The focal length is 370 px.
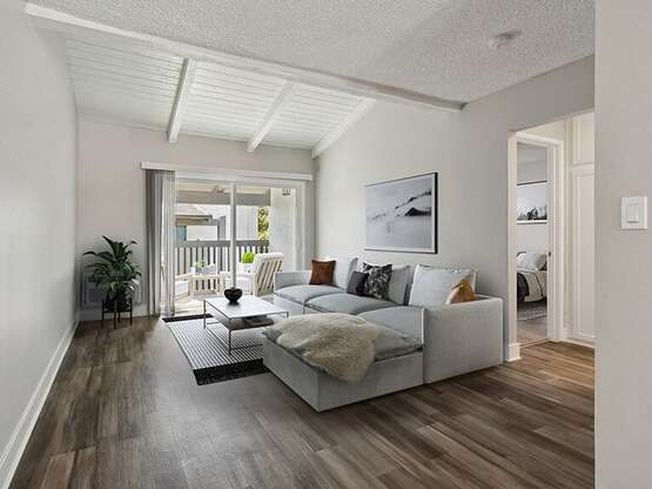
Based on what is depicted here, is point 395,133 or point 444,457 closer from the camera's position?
point 444,457

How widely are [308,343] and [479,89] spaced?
2.86m

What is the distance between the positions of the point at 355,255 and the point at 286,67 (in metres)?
3.06

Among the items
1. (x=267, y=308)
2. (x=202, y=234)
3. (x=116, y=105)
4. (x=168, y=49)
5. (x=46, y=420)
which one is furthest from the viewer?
(x=202, y=234)

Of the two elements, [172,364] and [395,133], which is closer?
[172,364]

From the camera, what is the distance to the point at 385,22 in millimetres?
2544

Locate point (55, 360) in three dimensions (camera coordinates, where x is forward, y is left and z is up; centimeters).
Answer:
(300, 228, -98)

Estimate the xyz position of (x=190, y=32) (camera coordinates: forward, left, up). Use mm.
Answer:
(2600, 972, 1520)

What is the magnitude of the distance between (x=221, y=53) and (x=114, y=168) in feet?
9.91

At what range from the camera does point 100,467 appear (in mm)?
1766

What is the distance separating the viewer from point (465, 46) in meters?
2.84

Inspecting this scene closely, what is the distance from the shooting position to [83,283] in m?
4.80

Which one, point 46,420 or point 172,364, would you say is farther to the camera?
point 172,364

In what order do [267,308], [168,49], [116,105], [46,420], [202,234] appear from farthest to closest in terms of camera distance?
[202,234]
[116,105]
[267,308]
[168,49]
[46,420]

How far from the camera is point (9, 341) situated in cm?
179

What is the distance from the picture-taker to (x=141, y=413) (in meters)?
2.31

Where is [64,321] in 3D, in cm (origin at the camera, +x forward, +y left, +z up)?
(354, 261, -77)

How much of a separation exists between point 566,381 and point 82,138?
600cm

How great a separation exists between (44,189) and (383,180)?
371cm

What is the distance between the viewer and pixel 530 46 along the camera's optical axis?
2.84 meters

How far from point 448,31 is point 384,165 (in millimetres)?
2346

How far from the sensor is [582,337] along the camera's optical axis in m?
3.99

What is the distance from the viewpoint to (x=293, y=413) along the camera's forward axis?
2.36 metres
